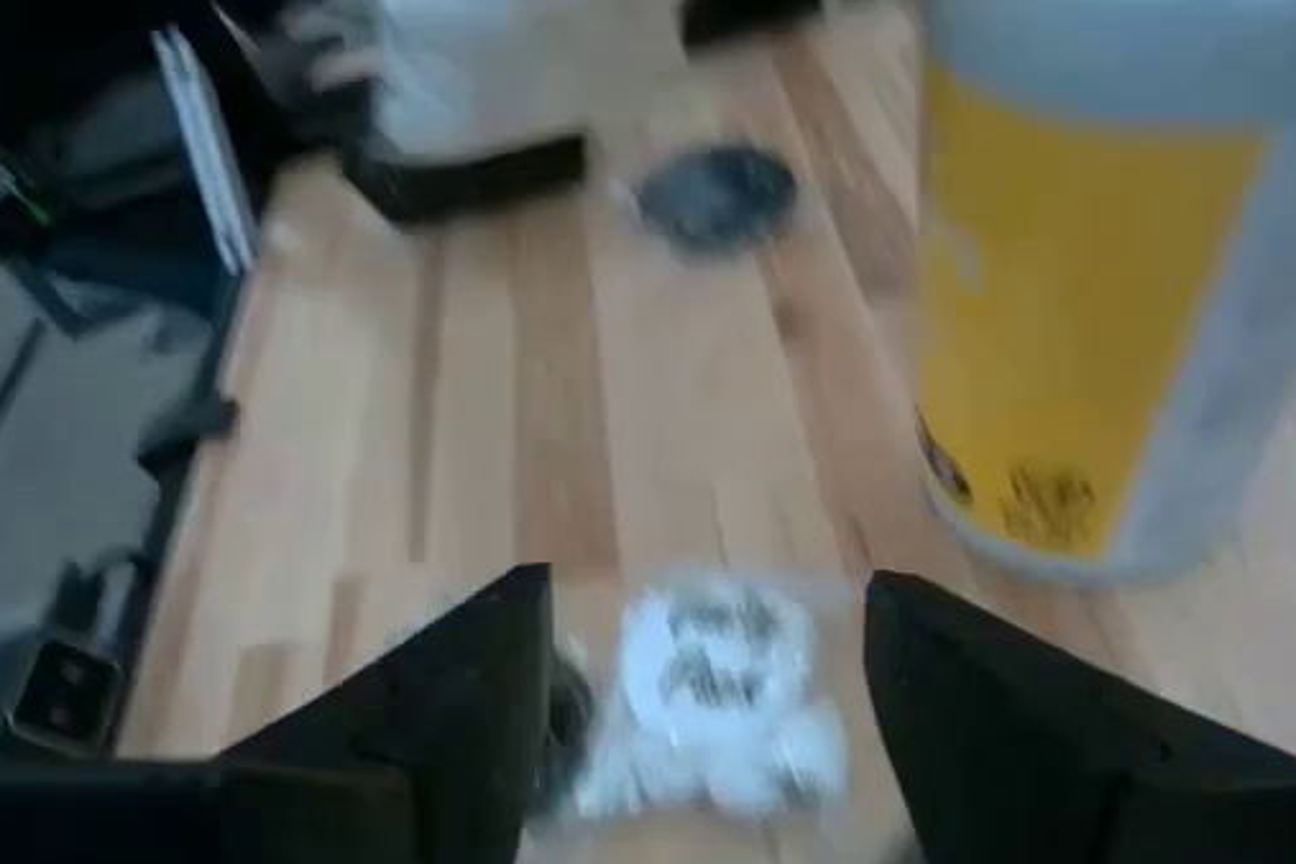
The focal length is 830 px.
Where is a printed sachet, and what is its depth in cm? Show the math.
Position in the image: (711, 668)
Endpoints: (700, 800), (703, 578)
Size in the image = sqrt((703 - 700)^2 + (800 - 578)^2) = 222 px
Actual size: about 7.7 cm
Depth = focal length * actual size / size in the image = 830 * 7.7 / 222 = 28.8 cm
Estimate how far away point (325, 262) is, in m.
0.53
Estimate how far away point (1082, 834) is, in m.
0.06
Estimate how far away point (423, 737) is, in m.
0.06
